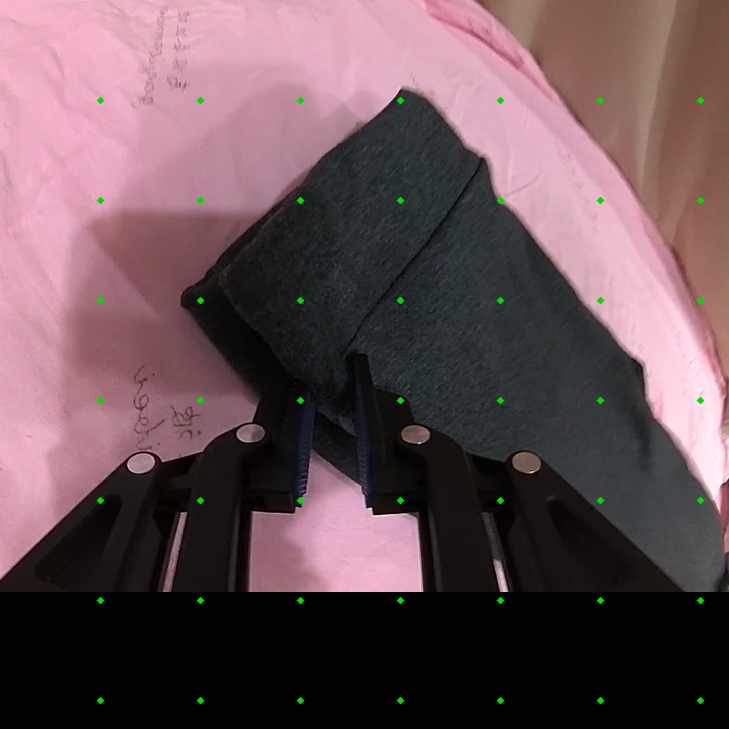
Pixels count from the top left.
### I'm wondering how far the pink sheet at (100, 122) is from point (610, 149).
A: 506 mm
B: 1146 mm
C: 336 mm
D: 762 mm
A

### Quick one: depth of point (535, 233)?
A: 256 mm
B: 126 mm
A

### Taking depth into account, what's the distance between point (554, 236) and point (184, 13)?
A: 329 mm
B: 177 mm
A

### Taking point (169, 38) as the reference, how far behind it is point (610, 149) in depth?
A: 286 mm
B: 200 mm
B

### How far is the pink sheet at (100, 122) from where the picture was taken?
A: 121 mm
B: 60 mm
A

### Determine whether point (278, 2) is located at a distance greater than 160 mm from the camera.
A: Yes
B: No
A

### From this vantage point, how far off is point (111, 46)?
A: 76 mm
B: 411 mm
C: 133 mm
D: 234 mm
C

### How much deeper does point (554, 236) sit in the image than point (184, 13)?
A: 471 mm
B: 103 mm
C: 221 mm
B

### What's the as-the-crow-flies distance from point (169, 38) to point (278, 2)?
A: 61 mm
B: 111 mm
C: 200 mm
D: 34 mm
B

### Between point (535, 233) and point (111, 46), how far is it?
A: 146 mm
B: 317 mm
B

